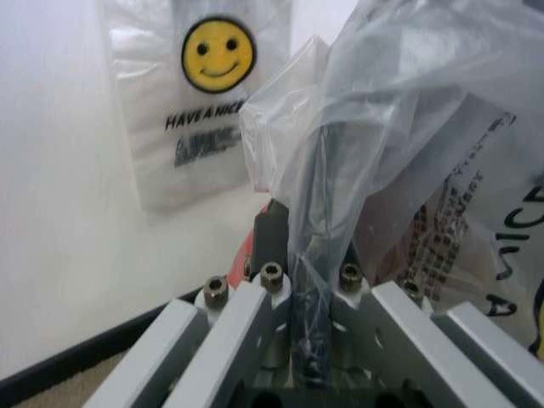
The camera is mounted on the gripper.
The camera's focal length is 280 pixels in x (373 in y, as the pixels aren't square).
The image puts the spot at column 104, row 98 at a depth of 40.4 centimeters.
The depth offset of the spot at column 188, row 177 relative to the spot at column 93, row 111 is 8.9 centimeters.
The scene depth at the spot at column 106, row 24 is 36.6 centimeters.
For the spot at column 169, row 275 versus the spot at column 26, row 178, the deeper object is the spot at column 169, row 275.
